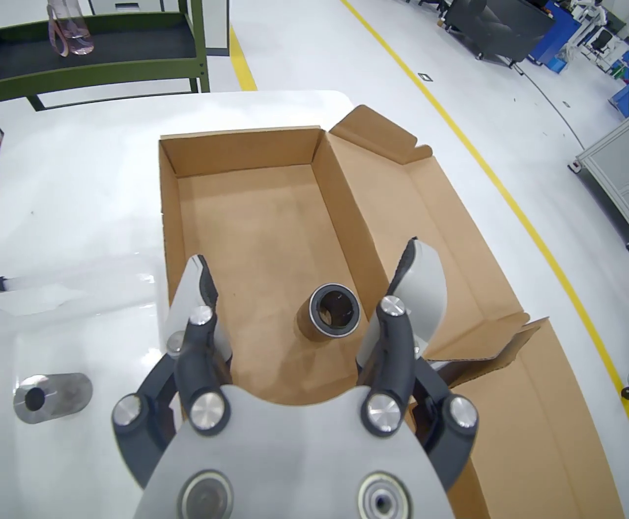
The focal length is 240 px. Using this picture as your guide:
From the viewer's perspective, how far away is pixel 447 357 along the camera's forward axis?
220 millimetres

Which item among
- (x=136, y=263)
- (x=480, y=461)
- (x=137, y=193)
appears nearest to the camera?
(x=480, y=461)

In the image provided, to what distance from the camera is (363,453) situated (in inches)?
1.99

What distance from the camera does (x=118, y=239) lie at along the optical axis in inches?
11.29

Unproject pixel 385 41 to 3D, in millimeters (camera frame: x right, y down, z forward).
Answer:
(789, -2048, 2180)

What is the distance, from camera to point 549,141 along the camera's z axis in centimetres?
213.0

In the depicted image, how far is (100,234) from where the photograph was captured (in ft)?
0.936

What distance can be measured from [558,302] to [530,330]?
1.519 m

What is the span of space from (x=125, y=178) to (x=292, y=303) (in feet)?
0.951

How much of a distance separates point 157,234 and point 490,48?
410.4 centimetres

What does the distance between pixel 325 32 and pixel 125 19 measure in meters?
1.847

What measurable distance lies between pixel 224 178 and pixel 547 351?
53.6cm

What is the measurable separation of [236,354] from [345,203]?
222mm

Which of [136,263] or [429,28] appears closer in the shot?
[136,263]

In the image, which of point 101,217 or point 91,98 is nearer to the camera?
point 101,217

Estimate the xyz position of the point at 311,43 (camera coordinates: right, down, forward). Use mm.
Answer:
(49, -1684, 1836)

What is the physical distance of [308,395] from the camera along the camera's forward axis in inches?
9.83

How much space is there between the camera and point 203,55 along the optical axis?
0.690 meters

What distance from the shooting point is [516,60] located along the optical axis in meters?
2.797

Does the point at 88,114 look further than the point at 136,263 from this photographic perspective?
Yes

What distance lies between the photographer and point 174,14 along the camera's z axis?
797 millimetres

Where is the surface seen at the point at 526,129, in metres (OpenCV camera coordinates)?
(2.161, -1.174, 2.098)

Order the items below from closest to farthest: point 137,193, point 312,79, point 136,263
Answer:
point 136,263, point 137,193, point 312,79
